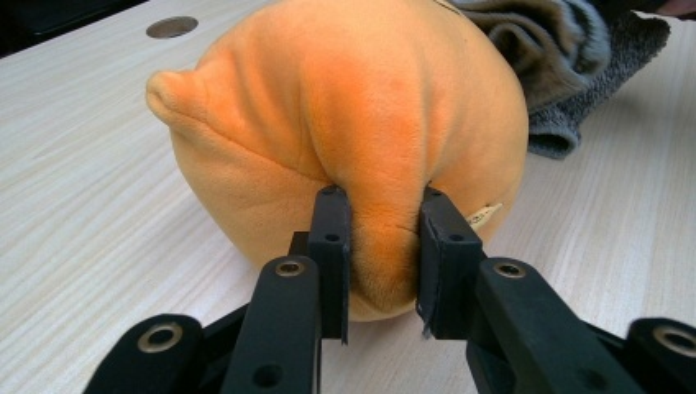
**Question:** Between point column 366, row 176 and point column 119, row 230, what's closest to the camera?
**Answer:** Point column 366, row 176

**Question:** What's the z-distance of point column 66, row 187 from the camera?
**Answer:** 20.7 centimetres

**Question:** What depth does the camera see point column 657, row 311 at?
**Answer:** 14.7 centimetres

